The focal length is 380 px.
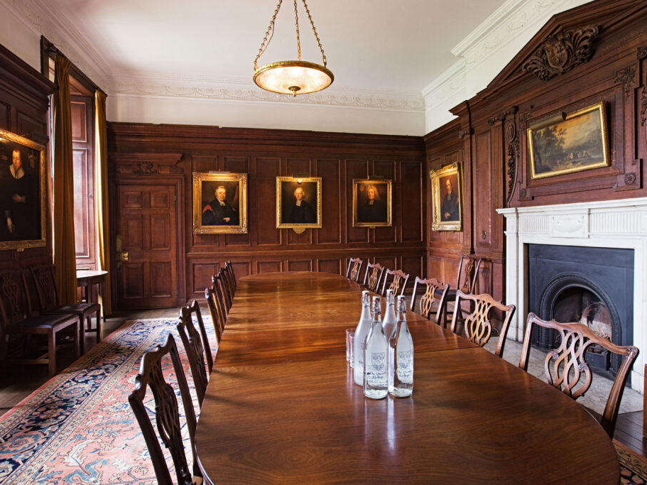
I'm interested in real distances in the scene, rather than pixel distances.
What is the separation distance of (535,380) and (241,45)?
5784 millimetres

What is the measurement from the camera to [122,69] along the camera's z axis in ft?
21.1

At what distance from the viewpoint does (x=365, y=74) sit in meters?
6.67

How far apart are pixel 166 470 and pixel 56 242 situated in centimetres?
477

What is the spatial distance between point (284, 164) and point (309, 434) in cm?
632

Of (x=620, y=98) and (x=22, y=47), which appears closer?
(x=620, y=98)

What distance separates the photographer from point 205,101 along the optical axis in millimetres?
6847

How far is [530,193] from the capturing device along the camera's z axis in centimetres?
436

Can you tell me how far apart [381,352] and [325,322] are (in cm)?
112

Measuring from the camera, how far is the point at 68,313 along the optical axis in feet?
13.4

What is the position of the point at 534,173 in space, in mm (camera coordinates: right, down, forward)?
(2388, -779, 4243)

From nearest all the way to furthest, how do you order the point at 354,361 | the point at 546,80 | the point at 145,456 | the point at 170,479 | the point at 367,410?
1. the point at 170,479
2. the point at 367,410
3. the point at 354,361
4. the point at 145,456
5. the point at 546,80

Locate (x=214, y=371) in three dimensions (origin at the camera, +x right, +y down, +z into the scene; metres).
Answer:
(-0.45, 0.53, 1.59)

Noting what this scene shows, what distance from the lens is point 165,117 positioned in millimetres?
6705

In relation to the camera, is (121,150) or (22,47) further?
(121,150)

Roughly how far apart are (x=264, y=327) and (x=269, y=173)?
505 centimetres

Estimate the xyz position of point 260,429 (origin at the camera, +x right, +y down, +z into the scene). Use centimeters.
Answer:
(-18, 54, 111)

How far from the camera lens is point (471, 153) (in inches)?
220

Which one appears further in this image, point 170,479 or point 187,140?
point 187,140

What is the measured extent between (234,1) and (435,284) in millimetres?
4003

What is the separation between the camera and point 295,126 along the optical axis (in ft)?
23.4

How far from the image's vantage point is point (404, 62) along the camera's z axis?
6.17 metres

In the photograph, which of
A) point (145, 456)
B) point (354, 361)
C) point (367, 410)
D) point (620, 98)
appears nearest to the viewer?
point (367, 410)
